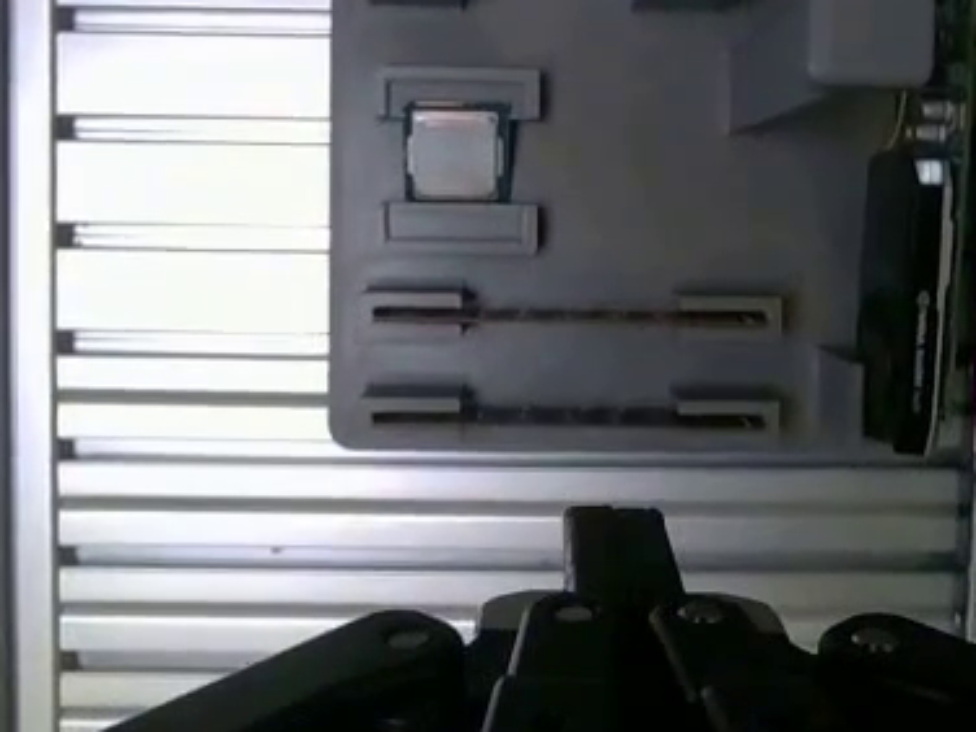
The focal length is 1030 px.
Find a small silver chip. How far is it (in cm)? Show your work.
Location: (455, 144)
Edges: (406, 154), (504, 154)
Size in the image = 504 − 406 = 98 px
Real size ≈ 3.4 cm
Distance from the camera = focal length × real size ÷ size in the image = 1030 × 3.4 ÷ 98 = 35.7 cm
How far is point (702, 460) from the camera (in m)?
0.382
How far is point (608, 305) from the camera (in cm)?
36.8
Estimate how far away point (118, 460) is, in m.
0.377
